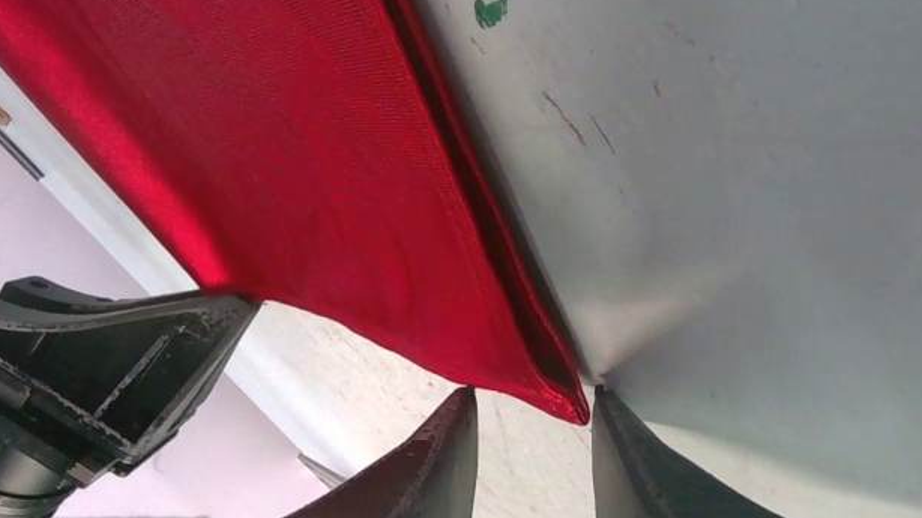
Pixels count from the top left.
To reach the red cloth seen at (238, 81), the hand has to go left.
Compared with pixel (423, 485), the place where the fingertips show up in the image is higher.
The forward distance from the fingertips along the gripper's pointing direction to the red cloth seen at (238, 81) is 6.2 cm.
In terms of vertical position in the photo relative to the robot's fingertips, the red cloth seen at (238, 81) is further up.
